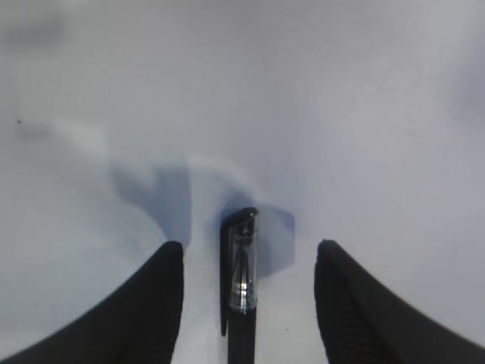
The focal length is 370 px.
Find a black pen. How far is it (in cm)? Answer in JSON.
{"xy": [239, 227], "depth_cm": 12.0}
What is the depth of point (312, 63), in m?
0.114
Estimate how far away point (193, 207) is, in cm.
12.4
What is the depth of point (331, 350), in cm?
10.4
